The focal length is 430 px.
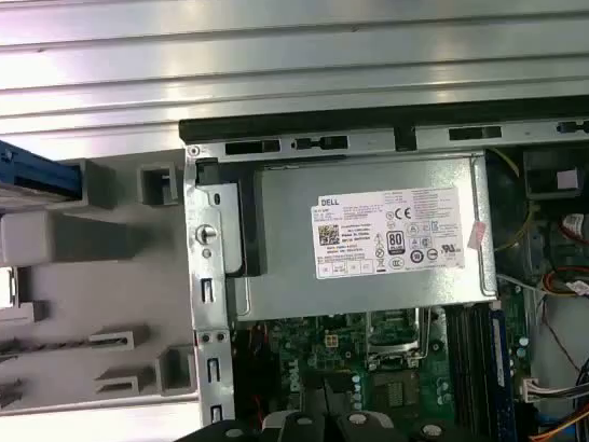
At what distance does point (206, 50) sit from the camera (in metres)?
0.385

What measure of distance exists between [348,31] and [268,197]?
0.242m

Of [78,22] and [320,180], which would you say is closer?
[320,180]

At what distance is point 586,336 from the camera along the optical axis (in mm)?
377

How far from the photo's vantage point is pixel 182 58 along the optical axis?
1.260 ft

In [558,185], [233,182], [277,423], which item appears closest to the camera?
[277,423]

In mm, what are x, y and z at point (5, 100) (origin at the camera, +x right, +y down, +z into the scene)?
(-257, -107, 380)

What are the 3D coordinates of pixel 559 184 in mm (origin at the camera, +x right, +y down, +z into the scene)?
(144, -20, 230)

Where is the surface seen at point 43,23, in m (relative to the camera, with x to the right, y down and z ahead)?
(-0.225, -0.178, 0.384)

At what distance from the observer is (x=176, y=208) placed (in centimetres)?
37.0

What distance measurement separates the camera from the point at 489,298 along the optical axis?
0.719 feet

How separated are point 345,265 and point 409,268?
3.3cm

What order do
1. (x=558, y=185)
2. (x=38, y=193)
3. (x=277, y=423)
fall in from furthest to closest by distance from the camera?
(x=38, y=193)
(x=558, y=185)
(x=277, y=423)

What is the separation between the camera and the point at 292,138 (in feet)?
0.693

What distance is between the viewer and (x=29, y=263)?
0.757 ft

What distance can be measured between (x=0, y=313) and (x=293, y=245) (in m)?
0.286

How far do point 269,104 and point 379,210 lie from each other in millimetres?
202

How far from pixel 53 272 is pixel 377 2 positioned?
373mm

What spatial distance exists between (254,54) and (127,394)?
0.307 m

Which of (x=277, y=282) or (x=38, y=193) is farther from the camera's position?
(x=38, y=193)

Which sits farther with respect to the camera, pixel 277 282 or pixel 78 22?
pixel 78 22

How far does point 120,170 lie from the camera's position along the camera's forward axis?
0.370 m

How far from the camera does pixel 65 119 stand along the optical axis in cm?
38.0
